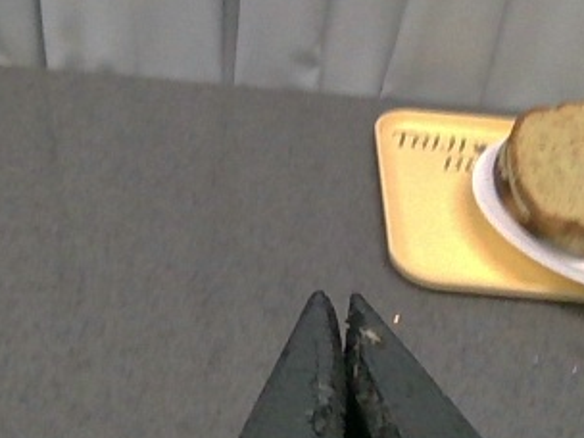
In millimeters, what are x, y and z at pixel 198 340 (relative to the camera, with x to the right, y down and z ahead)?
(-57, 73, 469)

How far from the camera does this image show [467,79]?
72.2cm

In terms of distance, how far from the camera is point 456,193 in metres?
0.619

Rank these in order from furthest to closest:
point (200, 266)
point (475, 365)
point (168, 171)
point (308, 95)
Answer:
point (308, 95) > point (168, 171) > point (200, 266) > point (475, 365)

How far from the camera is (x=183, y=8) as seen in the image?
69.2 cm

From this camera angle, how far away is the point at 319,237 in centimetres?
56.3

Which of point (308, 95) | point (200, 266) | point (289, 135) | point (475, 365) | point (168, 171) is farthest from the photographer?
point (308, 95)

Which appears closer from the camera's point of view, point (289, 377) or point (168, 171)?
point (289, 377)

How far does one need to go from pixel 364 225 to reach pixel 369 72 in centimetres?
20.8

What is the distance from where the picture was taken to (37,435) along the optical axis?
1.328ft

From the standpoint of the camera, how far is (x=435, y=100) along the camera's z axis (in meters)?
0.737

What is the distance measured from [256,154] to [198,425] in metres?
0.279

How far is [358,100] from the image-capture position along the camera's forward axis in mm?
736

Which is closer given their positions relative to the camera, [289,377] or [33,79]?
[289,377]

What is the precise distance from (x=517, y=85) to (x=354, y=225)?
10.38 inches

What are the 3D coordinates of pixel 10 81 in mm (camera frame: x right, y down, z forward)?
(-267, -130, 709)

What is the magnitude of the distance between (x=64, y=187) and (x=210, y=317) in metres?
0.177

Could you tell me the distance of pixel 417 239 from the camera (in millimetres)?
567

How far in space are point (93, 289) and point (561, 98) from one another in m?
0.486

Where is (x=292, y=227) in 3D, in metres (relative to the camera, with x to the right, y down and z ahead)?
(0.000, 0.006, 0.569)

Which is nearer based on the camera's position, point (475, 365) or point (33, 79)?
point (475, 365)

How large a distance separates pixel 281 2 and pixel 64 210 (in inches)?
10.79

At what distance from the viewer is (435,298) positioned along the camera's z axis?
0.522m
